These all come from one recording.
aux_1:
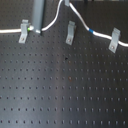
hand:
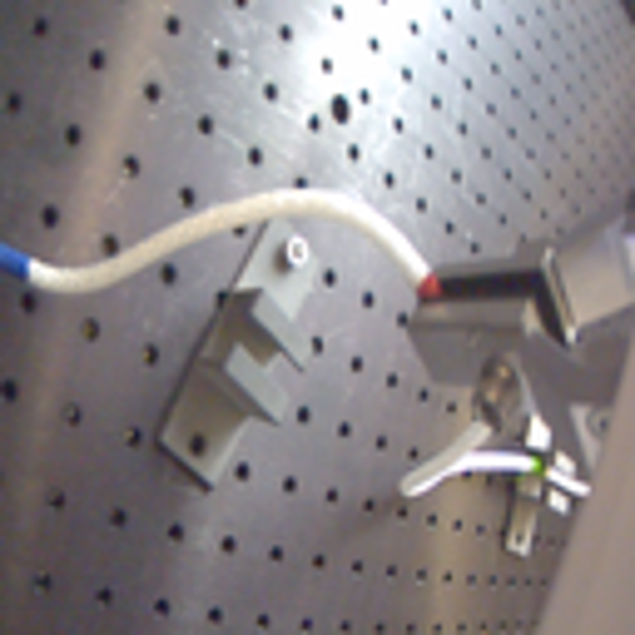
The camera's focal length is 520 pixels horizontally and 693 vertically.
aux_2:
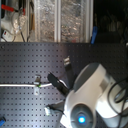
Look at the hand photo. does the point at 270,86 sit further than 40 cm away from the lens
No.
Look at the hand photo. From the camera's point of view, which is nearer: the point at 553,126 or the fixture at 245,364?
fixture at 245,364
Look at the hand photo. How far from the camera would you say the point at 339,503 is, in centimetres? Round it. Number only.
25
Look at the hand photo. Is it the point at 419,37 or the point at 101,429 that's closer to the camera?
point at 101,429
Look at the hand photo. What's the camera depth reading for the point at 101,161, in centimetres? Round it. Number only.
18
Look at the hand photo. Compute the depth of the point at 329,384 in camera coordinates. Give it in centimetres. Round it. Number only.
24
